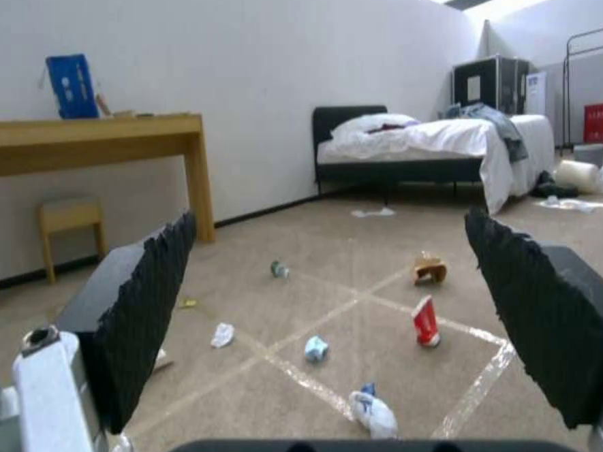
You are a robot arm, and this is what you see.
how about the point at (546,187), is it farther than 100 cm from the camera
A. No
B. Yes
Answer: B
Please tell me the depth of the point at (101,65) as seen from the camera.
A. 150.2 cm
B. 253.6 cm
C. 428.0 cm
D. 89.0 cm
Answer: B
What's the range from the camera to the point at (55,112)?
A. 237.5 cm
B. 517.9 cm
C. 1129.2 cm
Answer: A
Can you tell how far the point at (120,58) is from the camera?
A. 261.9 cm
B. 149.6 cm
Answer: A
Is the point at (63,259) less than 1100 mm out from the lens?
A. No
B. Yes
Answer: A
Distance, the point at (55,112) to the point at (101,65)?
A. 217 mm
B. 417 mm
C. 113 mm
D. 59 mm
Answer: B
